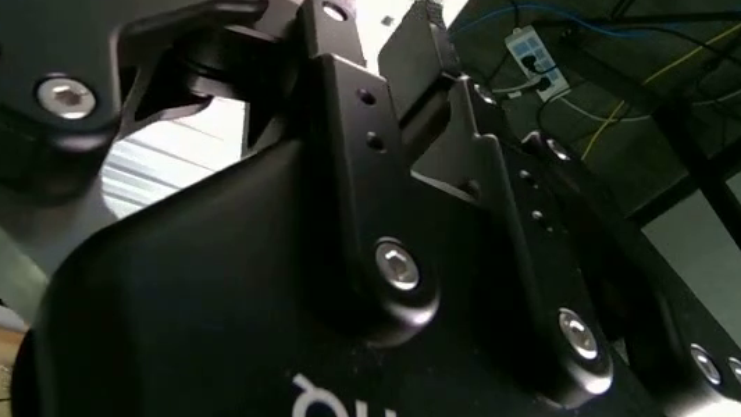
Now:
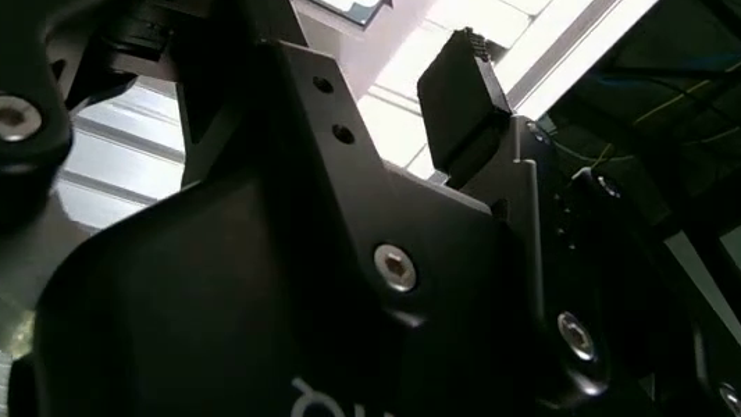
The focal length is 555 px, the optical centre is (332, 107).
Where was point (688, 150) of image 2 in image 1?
[700, 110]
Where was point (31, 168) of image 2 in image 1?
on the gripper
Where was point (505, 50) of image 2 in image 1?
out of view
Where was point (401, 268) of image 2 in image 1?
on the gripper
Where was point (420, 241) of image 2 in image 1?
on the gripper
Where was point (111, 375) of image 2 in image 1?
on the gripper
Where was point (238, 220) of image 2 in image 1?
on the gripper
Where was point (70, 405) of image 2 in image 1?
on the gripper
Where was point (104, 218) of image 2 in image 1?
hidden
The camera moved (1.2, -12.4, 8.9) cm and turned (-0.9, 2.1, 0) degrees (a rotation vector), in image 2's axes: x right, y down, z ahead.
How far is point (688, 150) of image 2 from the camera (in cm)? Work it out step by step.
In image 1: (700, 110)
Lens distortion: small
Corrected for the turn = (700, 110) rotated by (0.9, -2.1, 0) degrees = (671, 101)
Shift in y = 101 - 150 = -49 px
Pixels from centre = 101 - 107 = -6 px
Depth = (focal length × move down - pixels from centre × move ahead) / shift = (555 × (-12.4) - (-6) × 8.9) / (-49) = (-6882 - (-53.4)) / (-49) = -6828.6 / (-49) = 139.4 cm
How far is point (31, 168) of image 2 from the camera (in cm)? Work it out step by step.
In image 1: it moves with the camera, so can't triangulate
Estimated depth ≈ 6.1 cm
